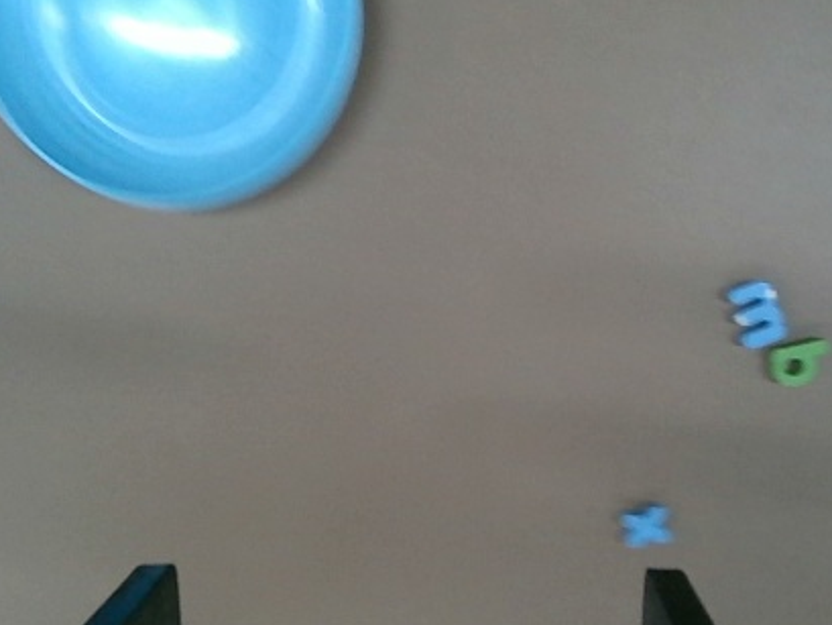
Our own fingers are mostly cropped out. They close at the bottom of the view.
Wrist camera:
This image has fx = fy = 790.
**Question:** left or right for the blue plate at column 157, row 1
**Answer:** left

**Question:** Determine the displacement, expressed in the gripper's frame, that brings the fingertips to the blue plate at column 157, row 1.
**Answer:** left 14.8 centimetres / up 20.3 centimetres / forward 26.3 centimetres

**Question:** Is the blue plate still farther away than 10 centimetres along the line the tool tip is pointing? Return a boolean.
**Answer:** true

